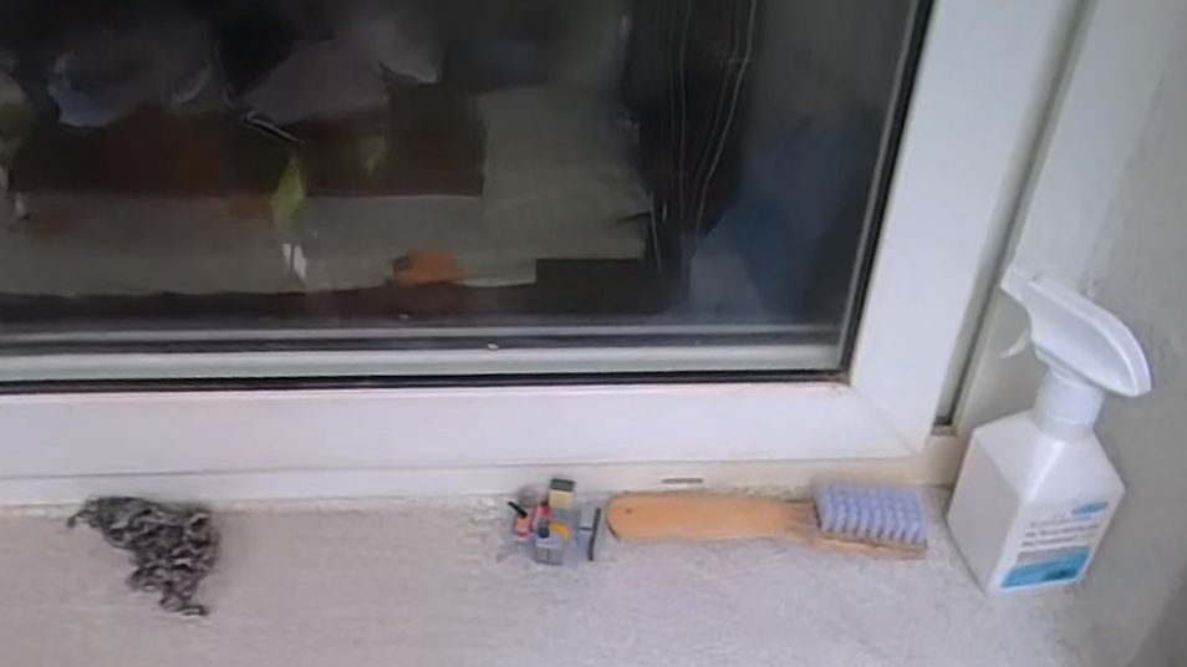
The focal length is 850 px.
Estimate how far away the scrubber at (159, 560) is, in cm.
53.1
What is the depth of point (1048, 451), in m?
0.471
